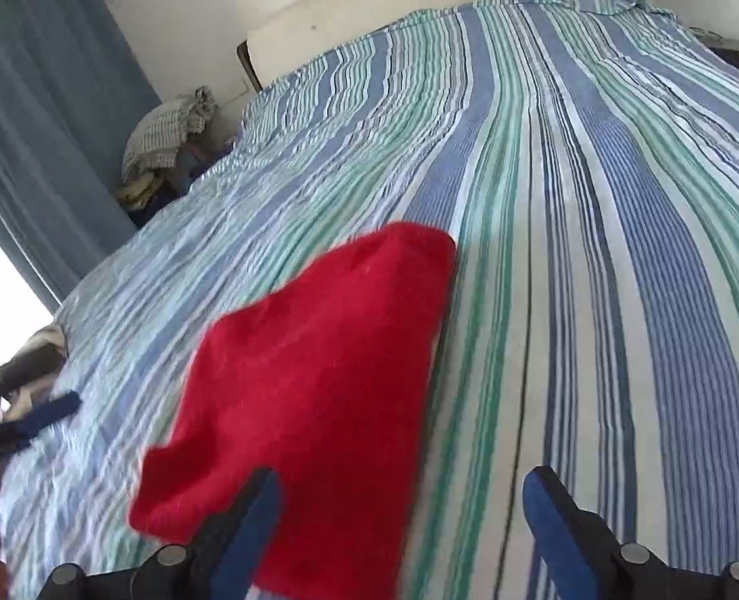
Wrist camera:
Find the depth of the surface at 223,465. approximately 20.9 centimeters
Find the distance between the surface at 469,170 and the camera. approximately 42.6 centimeters
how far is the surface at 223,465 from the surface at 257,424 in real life approximately 3.3 centimeters
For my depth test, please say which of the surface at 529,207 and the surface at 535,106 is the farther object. the surface at 535,106
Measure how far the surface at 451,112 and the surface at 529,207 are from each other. approximately 50.8 centimeters
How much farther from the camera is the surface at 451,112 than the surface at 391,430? approximately 53.4 centimeters
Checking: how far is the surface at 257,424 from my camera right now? approximately 21.6 centimeters
